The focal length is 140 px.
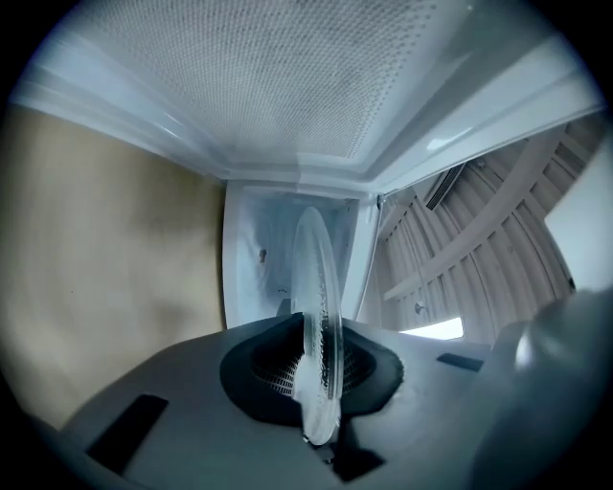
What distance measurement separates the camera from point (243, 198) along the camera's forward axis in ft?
0.70

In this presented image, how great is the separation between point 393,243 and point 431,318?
207.7cm

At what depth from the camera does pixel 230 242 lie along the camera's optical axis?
222 millimetres

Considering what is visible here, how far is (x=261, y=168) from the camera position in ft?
0.51

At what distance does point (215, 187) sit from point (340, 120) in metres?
0.21

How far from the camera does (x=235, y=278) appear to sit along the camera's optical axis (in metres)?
0.23

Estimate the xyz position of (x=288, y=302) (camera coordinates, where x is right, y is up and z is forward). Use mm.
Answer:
(-54, -171, 404)

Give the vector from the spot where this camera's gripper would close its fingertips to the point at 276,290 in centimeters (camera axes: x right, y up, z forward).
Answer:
(-10.7, -9.3, 33.4)

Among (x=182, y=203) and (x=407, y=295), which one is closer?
(x=182, y=203)

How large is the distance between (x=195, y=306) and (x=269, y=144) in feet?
0.82

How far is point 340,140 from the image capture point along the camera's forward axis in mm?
92

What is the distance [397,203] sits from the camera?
2883 millimetres

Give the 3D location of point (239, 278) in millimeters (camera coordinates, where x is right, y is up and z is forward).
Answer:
(-120, -59, 240)

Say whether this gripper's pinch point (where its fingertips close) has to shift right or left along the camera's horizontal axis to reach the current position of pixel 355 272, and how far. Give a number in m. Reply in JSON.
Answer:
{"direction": "right", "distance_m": 0.067}

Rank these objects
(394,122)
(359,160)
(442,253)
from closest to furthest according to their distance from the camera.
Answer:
(394,122), (359,160), (442,253)

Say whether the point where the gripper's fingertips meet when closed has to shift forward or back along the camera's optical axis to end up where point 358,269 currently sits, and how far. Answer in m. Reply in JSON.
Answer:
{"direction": "forward", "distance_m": 0.104}

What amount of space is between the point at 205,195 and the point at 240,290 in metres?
0.17

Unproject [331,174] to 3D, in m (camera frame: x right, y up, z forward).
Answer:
(0.027, 0.077, 0.149)

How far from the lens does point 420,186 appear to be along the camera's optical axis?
2.05m

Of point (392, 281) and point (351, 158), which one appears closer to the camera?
point (351, 158)

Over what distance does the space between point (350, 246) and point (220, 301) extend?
0.889 ft

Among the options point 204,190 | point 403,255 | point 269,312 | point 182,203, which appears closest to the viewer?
point 182,203

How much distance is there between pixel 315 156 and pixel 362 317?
3317 millimetres

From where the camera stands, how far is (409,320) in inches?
91.54

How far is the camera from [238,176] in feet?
0.59

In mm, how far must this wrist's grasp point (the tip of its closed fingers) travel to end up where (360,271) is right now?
129
